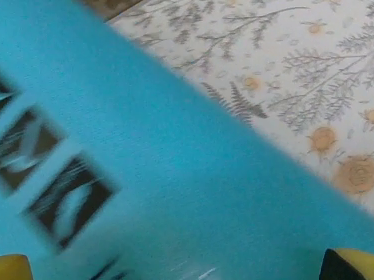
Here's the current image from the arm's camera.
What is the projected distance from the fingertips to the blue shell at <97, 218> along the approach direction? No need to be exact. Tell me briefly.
28mm along the approach axis.

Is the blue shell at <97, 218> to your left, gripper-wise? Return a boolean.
True

